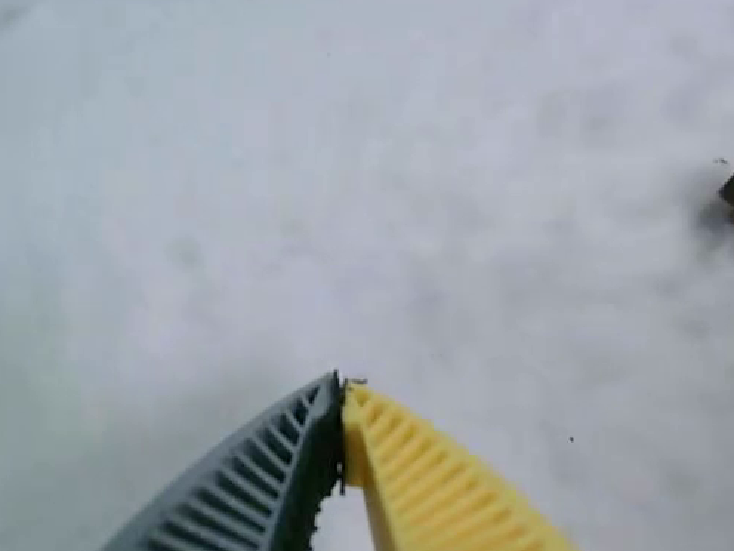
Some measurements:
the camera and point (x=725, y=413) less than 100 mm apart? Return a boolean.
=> false
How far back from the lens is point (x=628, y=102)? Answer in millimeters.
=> 186
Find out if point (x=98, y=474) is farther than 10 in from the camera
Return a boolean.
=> false
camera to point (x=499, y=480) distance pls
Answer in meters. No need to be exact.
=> 0.10
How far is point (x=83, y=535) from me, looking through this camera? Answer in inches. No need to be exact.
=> 6
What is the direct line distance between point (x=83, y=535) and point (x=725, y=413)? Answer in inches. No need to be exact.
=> 6
